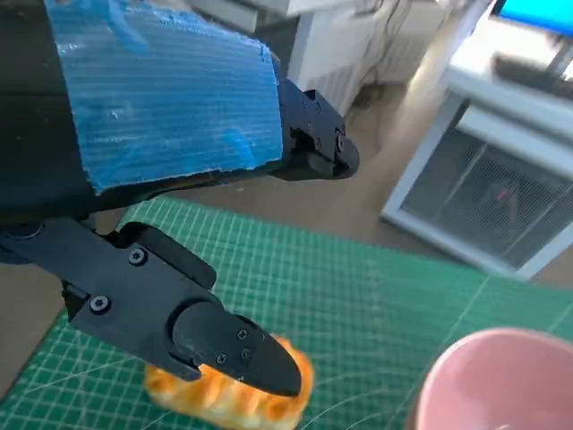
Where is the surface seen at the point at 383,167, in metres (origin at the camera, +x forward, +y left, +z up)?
(1.788, -0.500, 0.256)

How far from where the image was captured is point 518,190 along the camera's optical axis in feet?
3.71

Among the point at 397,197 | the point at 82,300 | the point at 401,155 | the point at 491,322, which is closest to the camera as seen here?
the point at 82,300

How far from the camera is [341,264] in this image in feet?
1.22

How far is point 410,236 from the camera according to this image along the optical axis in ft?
4.70

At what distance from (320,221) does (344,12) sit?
0.80 metres

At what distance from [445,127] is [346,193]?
0.50 metres

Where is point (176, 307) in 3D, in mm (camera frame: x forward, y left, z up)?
(86, 27, -22)

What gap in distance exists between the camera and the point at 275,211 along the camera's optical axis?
136.0 centimetres

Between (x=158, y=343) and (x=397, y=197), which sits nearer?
(x=158, y=343)

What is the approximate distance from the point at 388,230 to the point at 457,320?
1108 millimetres

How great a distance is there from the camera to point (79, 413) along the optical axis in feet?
0.73

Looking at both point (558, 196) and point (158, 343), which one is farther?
point (558, 196)

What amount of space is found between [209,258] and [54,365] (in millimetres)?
145

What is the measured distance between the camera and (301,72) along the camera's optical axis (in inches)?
53.89

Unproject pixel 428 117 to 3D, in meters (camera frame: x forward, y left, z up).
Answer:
(2.404, -0.984, 0.685)

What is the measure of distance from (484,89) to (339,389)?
0.86 m

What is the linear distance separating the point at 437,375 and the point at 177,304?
17.5cm

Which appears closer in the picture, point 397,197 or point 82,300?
point 82,300

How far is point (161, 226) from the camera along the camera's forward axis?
1.153 feet

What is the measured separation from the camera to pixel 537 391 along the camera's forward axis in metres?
0.24

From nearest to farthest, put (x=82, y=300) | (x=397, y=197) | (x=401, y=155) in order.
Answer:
(x=82, y=300)
(x=397, y=197)
(x=401, y=155)

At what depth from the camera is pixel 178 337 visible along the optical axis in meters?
0.09
